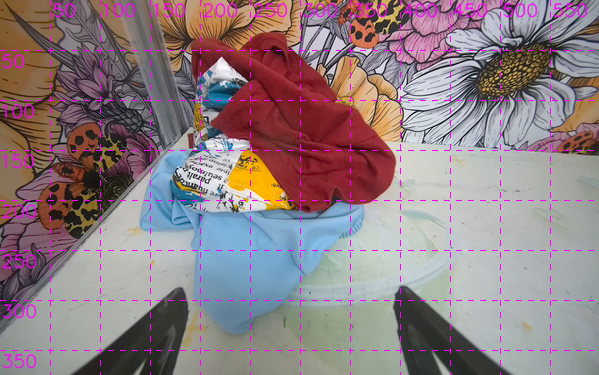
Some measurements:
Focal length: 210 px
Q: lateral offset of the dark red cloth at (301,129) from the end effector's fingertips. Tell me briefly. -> Roughly 1.2 cm right.
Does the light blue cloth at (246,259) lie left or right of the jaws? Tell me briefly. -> Pretty sure it's left.
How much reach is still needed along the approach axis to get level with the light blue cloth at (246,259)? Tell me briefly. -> 7.5 cm.
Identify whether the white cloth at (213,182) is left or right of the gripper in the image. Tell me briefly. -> My answer: left.
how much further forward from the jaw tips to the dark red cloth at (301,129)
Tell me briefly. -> Around 15.8 cm to go.
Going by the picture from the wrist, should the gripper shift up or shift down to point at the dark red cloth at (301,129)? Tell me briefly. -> I'd say up.
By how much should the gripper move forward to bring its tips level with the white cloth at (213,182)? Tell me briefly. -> Close to 10.6 cm.
